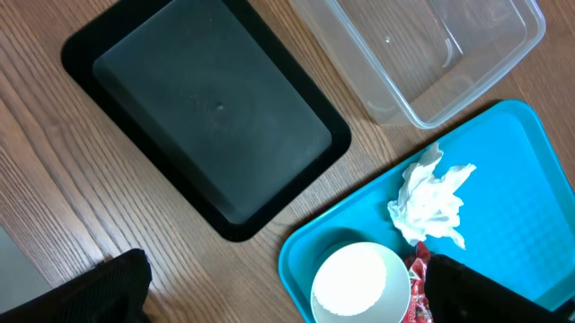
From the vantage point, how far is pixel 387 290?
1.209 feet

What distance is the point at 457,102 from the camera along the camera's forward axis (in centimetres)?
29.1

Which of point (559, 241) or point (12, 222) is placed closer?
point (12, 222)

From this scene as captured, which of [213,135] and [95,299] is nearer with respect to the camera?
[95,299]

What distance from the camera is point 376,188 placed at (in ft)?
1.241

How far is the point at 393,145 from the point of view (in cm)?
38.3

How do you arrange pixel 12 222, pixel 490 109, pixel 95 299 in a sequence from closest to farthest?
pixel 95 299 → pixel 12 222 → pixel 490 109

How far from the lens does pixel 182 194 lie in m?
0.339

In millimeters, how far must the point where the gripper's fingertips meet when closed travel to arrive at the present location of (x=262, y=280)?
289

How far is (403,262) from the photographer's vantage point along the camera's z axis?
38.3cm

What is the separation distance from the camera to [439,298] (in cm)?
8.7

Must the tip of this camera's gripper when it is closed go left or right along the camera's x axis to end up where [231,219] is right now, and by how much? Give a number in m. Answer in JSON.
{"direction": "left", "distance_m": 0.068}

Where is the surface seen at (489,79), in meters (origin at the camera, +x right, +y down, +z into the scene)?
(0.203, -0.085, 0.293)

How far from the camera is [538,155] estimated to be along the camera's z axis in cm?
41.6

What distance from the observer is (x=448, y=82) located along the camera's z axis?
35.8 cm

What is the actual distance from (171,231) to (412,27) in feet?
1.311

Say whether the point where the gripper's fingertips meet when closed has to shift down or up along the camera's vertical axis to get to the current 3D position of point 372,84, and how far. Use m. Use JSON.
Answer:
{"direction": "up", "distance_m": 0.120}

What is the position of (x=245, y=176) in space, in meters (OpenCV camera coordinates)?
(-0.052, 0.016, 0.352)

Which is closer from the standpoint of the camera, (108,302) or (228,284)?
(108,302)

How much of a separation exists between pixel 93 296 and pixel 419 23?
0.441 meters

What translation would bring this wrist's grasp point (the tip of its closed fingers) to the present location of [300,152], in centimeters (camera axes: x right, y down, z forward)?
(1.5, -4.7, 26.6)

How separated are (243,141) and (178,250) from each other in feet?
0.491

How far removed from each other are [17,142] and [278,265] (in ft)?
1.052

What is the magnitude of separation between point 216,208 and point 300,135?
0.441 feet

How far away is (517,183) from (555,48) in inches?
8.16

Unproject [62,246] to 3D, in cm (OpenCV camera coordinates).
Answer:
(-25.2, 9.3, 32.1)

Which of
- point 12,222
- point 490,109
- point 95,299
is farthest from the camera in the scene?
point 490,109
